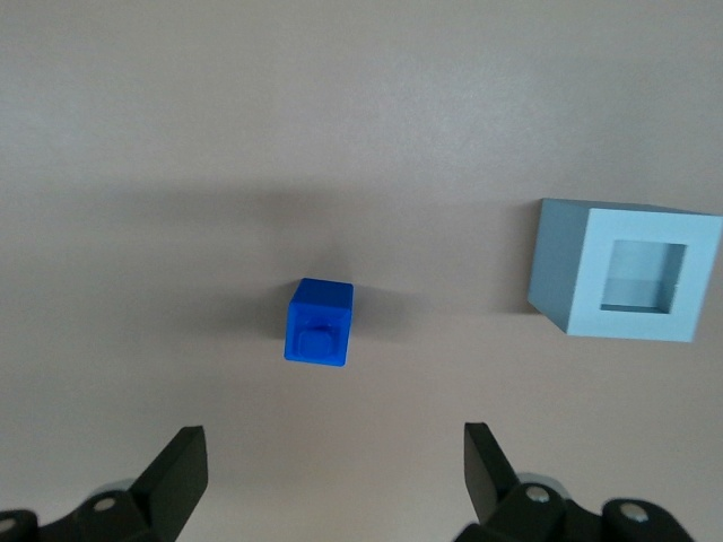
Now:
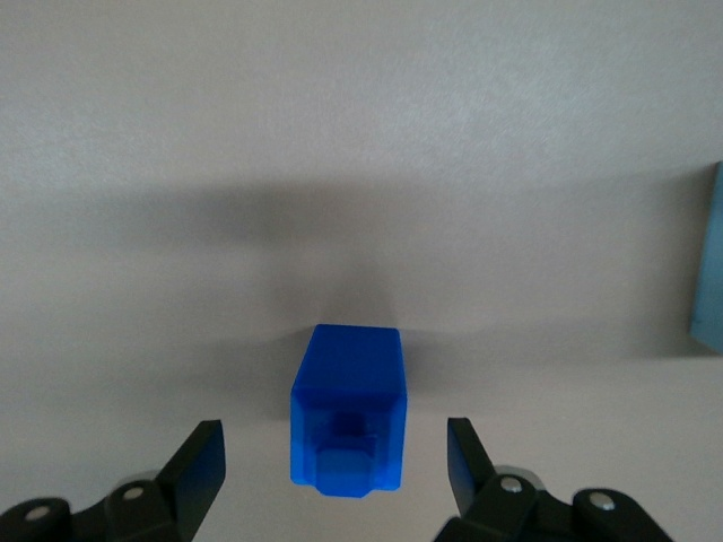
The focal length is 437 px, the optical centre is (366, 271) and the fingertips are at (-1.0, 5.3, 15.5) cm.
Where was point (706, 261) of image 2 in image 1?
[537, 257]
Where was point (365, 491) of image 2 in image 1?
[325, 358]
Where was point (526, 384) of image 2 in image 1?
[430, 325]
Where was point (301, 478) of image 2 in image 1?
[291, 354]
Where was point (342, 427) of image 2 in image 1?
[315, 325]
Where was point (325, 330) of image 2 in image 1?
[308, 280]
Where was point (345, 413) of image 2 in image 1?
[317, 318]
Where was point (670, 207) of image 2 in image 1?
[515, 223]
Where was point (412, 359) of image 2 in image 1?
[359, 304]
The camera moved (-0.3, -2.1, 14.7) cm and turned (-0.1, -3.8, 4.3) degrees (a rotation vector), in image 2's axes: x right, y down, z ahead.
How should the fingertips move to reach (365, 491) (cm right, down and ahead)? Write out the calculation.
In image 1: (325, 358)
Lens distortion: small
With the camera's turn undone = (325, 358) rotated by (0.1, 3.8, -4.3) degrees = (361, 359)
Parallax in y = 359 - 491 = -132 px
Pixels from centre = 359 - 271 = 88 px
Depth = (focal length * move down - pixels from centre * move ahead) / parallax = (437 * (-2.1) - 88 * 14.7) / (-132) = (-917.7 - 1293.6) / (-132) = -2211.3 / (-132) = 16.8 cm
Right of the camera = (x - centre x) * depth / focal length = (365 - 366) * 16.8 / 437 = 0.0 cm
Down from the camera = (y - centre y) * depth / focal length = (491 - 271) * 16.8 / 437 = 8.5 cm
From the fingertips = (right, down, depth) - fingertips = (0.0, 8.5, 16.8) - (-1.0, 5.3, 15.5) = (1.0, 3.2, 1.3) cm
Between the fingers? no
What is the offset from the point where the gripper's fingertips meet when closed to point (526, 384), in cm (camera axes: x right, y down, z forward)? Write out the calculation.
In image 1: (430, 325)
Lens distortion: small
With the camera's turn undone = (430, 325) rotated by (0.1, 3.8, -4.3) degrees = (464, 319)
Parallax in y = 319 - 384 = -65 px
Pixels from centre = 319 - 271 = 48 px
Depth = (focal length * move down - pixels from centre * move ahead) / parallax = (437 * (-2.1) - 48 * 14.7) / (-65) = (-917.7 - 705.6) / (-65) = -1623.3 / (-65) = 25.0 cm
Right of the camera = (x - centre x) * depth / focal length = (526 - 366) * 25.0 / 437 = 9.2 cm
Down from the camera = (y - centre y) * depth / focal length = (384 - 271) * 25.0 / 437 = 6.5 cm
From the fingertips = (right, down, depth) - fingertips = (9.2, 6.5, 25.0) - (-1.0, 5.3, 15.5) = (10.2, 1.2, 9.5) cm
Between the fingers? no
